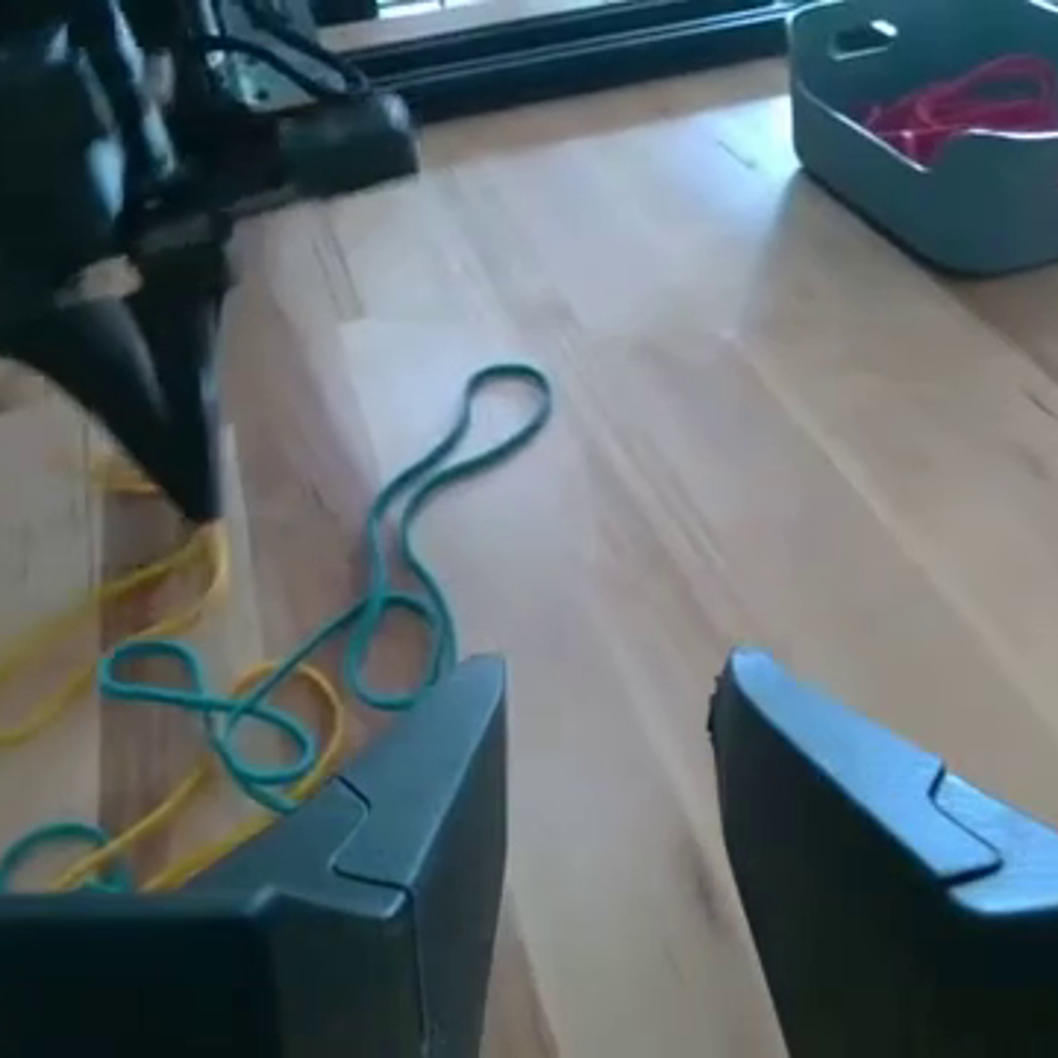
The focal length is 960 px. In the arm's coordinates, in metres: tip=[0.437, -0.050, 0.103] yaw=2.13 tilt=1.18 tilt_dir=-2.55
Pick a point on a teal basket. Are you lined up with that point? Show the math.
Teal basket: pixel (988, 210)
Spot straight below the gripper: (631, 1037)
Gap right in the picture ≈ 0.146 m
Gap up in the picture ≈ 0.258 m
Picture right, in the arm's axes = (cos(yaw), sin(yaw)) = (cos(2.13), sin(2.13)) = (-0.531, 0.848)
Picture up, in the arm's axes = (-sin(yaw), cos(yaw)) = (-0.848, -0.531)
Move = gap right · picture right + gap up · picture up = 0.146 · (-0.531, 0.848) + 0.258 · (-0.848, -0.531) = (-0.296, -0.013) m
Target = tip + move = (0.437, -0.050) + (-0.296, -0.013) = (0.141, -0.063) m
Distance to move = √((-0.296)² + (-0.013)²) = 0.296 m
Lined up (within 0.02 m)? 0.296 ≥ 0.02, so no
